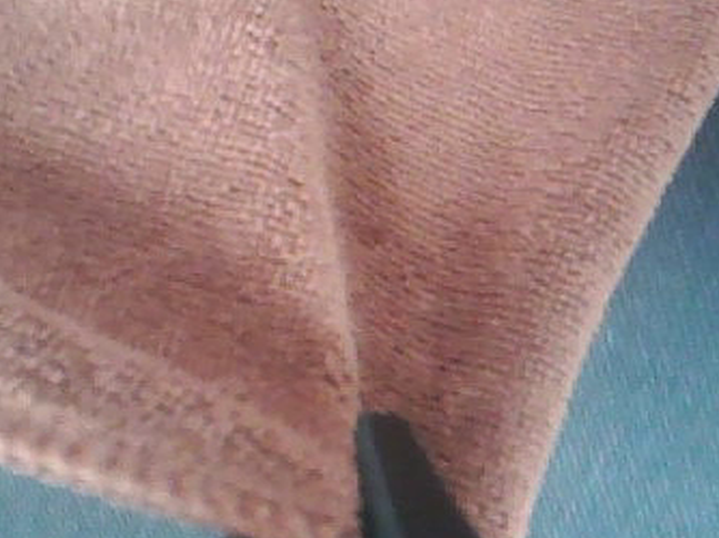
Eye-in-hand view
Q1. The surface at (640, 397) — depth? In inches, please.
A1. 9.2 in

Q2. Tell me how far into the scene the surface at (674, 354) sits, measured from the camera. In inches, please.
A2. 9.0 in

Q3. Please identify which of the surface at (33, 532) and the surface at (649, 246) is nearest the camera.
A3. the surface at (649, 246)

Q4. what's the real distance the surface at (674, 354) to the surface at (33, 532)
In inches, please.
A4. 6.1 in

